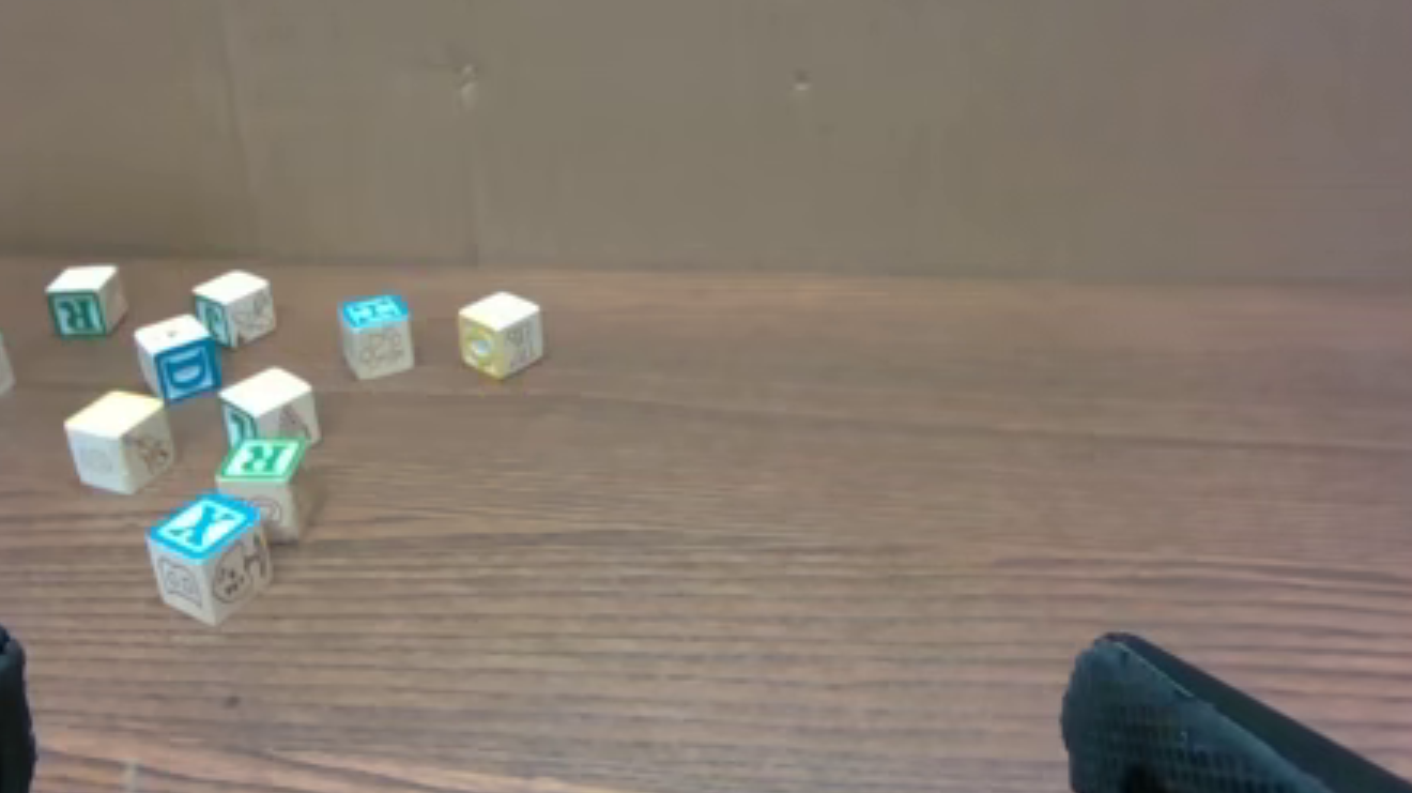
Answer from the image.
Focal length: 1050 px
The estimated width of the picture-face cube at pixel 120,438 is 4.1 centimetres.
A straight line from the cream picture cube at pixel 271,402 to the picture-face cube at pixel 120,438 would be 6.2 centimetres long.
